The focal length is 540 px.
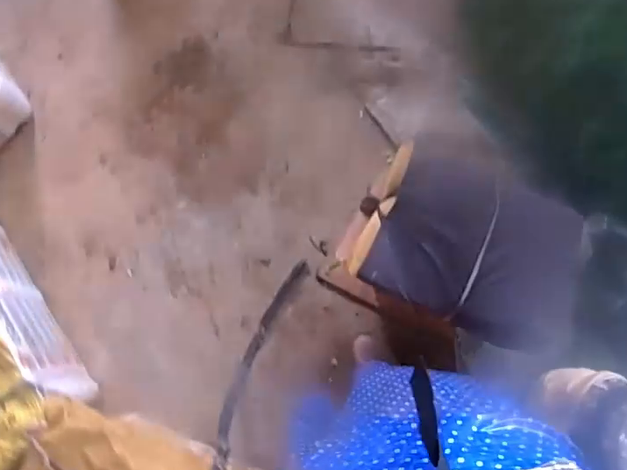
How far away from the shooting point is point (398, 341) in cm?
119.6

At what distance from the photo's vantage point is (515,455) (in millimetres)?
402

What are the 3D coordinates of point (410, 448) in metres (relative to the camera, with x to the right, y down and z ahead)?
(0.084, 0.188, 0.440)

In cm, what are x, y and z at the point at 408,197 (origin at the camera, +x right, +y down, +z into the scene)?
(17.5, -6.8, 98.7)

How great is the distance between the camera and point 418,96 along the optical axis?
1.27m

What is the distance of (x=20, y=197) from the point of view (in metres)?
1.31

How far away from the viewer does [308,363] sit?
3.947ft

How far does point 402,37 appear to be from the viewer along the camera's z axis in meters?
1.26

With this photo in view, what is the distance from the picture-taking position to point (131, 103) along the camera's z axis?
1.30m

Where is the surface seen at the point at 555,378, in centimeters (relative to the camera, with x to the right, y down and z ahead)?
(26.3, 16.2, 53.2)

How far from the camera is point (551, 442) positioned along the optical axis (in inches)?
16.67

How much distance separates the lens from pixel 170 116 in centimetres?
129.4
